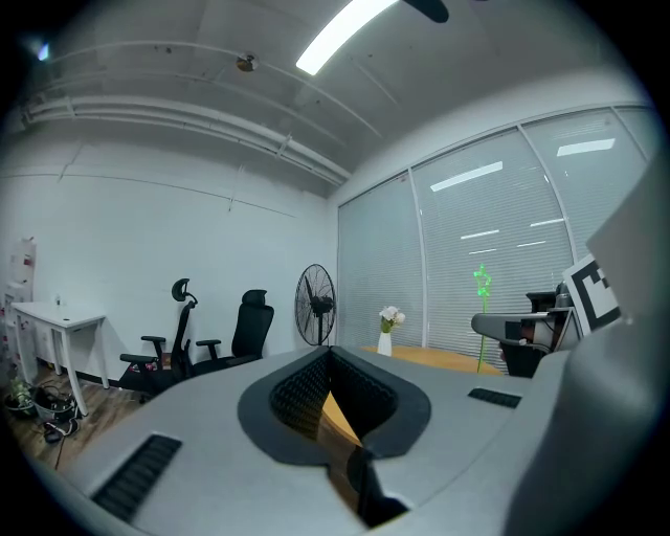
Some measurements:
Prompt: depth of the spot at 347,179
Response: 2.1 m, roughly.

Prompt: In this picture, how far from the camera is the spot at 458,241?
Response: 1.0 m from the camera.

Prompt: If I'm looking through this camera, how far away is the spot at 225,325?
Response: Estimated at 1.4 m.

Prompt: Could you estimate how far the spot at 324,239 is from the camera?
Response: Approximately 2.3 m.

Prompt: Would the spot at 270,172 be more than 1 m from the camera in this shot?
Response: yes

Prompt: Tell me the distance from the camera to the spot at 335,149.
Response: That's 2.3 m.

